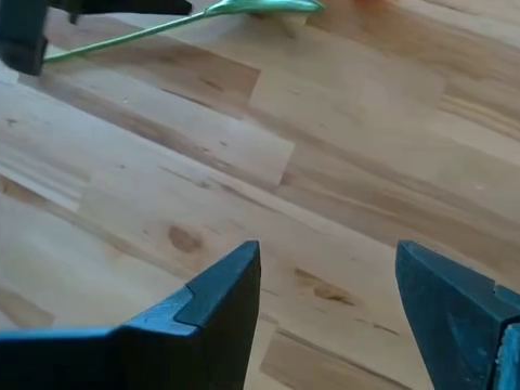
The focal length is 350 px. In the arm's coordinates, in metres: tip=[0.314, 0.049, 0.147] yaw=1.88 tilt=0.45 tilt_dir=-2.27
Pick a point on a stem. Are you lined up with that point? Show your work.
Stem: pixel (96, 47)
Going straight down, the gripper lands at: (370, 223)
Gap right in the image ≈ -0.240 m
Gap up in the image ≈ 0.154 m
Image right, in the arm's axes = (cos(yaw), sin(yaw)) = (cos(1.88), sin(1.88)) = (-0.304, 0.953)
Image up, in the arm's axes = (-sin(yaw), cos(yaw)) = (-0.953, -0.304)
Move = gap right · image right + gap up · image up = -0.240 · (-0.304, 0.953) + 0.154 · (-0.953, -0.304) = (-0.074, -0.276) m
Target = tip + move = (0.314, 0.049) + (-0.074, -0.276) = (0.240, -0.227) m
Distance to move = √((-0.074)² + (-0.276)²) = 0.286 m
Lined up (within 0.02 m)? 0.286 ≥ 0.02, so no
